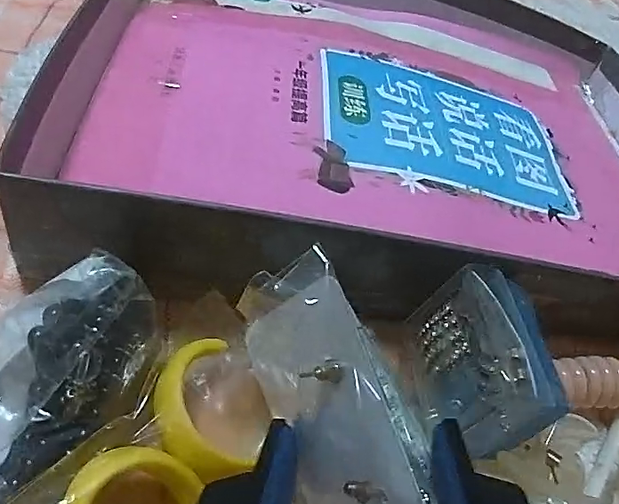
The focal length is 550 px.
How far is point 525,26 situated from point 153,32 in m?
0.232

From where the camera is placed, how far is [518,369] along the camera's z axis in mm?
123

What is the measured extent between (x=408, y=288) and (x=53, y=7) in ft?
0.729

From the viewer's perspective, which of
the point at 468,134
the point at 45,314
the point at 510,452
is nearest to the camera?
the point at 45,314

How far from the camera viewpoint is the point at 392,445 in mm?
109

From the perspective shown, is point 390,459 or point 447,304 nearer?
point 390,459

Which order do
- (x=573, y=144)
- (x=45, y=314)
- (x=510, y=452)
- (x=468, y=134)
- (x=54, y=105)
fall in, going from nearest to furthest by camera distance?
(x=45, y=314) → (x=510, y=452) → (x=54, y=105) → (x=468, y=134) → (x=573, y=144)

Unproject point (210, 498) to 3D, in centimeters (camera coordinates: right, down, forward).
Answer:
(-1.8, 4.3, 8.8)

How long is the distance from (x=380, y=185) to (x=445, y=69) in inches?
4.77

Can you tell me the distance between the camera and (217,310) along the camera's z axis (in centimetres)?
15.3

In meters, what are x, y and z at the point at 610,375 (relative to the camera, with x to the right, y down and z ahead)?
(0.100, 0.040, 0.160)

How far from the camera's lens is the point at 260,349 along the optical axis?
131 millimetres

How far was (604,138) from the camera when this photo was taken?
11.91 inches

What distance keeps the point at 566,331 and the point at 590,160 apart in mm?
146

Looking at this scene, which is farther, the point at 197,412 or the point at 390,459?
the point at 197,412

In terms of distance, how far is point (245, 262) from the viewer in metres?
0.140

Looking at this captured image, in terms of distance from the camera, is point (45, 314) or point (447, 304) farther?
point (447, 304)

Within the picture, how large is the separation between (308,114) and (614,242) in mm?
152

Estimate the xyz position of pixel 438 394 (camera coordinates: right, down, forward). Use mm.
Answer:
(32, 36, 133)

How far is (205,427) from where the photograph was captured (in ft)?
0.444

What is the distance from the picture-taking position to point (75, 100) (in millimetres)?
175

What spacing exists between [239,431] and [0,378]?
0.063 meters

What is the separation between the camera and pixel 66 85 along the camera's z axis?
0.537 ft
